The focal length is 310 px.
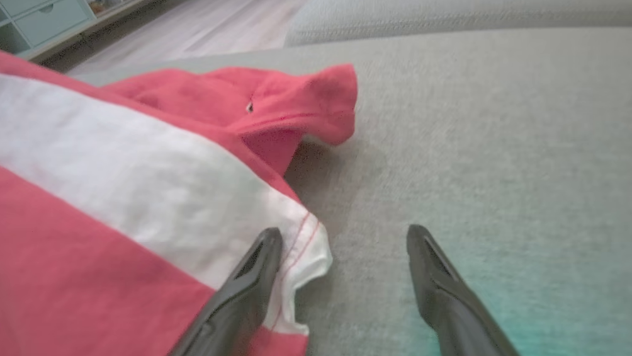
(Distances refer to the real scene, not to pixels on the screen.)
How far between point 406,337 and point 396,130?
107mm

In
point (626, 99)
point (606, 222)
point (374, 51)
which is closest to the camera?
point (606, 222)

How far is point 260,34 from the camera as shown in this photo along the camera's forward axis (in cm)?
168.4

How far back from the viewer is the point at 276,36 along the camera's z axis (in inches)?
63.87

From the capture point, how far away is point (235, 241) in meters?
0.105

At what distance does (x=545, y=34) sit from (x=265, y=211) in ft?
0.847

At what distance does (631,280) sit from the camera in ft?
0.286

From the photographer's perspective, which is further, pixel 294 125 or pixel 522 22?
pixel 522 22

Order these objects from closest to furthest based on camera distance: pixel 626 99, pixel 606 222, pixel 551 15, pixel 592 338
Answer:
pixel 592 338 < pixel 606 222 < pixel 626 99 < pixel 551 15

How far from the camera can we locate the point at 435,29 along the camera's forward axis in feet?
1.445

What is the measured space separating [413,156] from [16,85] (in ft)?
0.577

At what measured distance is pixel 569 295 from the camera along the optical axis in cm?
8.8

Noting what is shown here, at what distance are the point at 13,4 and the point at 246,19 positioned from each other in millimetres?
1149

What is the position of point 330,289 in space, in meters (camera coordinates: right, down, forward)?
(0.005, 0.040, 0.108)

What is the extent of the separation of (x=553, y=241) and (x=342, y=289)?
0.078m

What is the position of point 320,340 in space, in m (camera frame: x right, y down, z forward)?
(0.001, 0.053, 0.096)

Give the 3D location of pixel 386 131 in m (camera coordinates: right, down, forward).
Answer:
(0.038, -0.025, 0.167)

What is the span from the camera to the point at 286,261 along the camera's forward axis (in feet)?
0.344

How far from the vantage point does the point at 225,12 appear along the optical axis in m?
2.207

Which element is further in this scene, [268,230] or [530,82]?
[530,82]

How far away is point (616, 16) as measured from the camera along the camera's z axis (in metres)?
0.370

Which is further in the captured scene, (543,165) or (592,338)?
(543,165)

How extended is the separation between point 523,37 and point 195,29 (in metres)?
2.164
